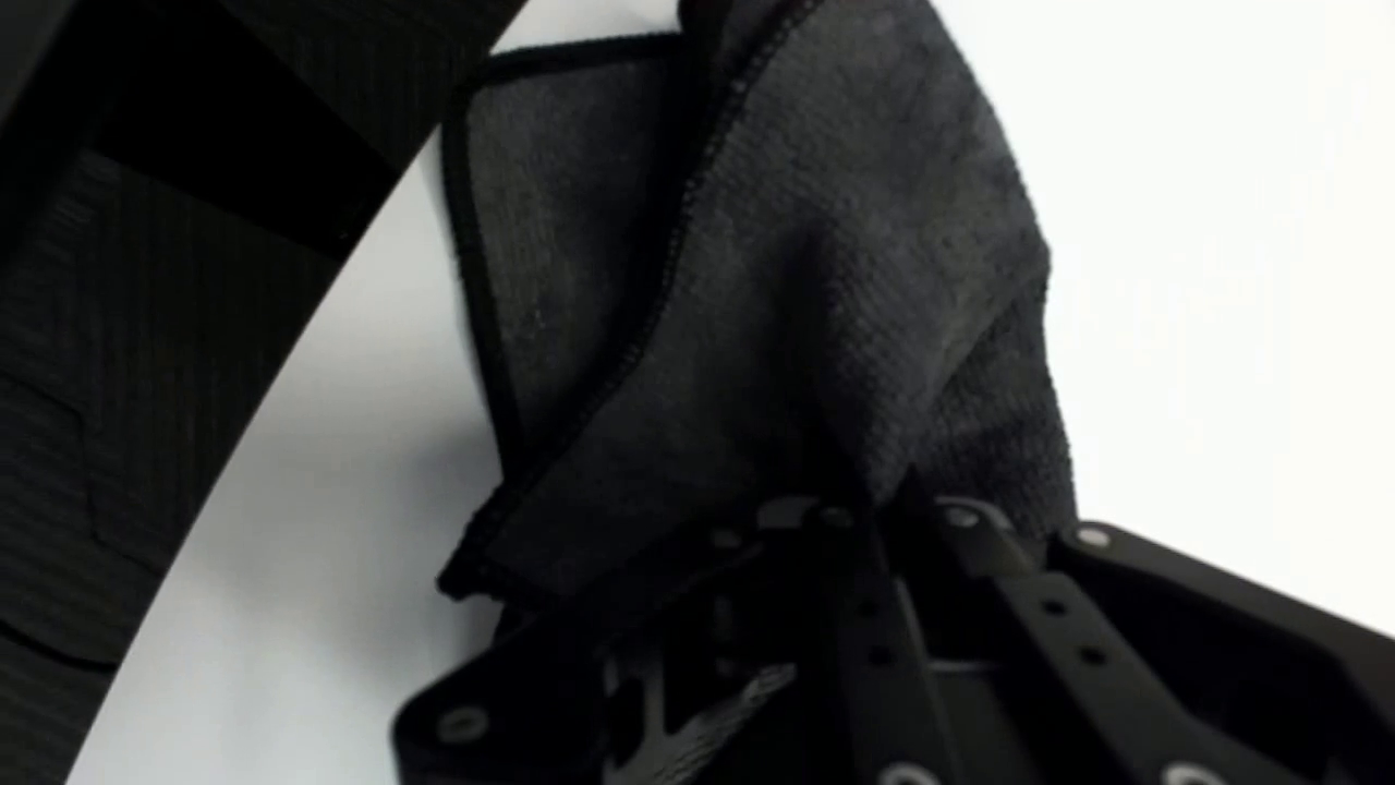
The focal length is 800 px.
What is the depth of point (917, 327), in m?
0.138
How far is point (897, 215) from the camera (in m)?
0.142
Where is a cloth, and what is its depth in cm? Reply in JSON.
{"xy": [753, 246], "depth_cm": 14.9}
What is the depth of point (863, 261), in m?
0.138
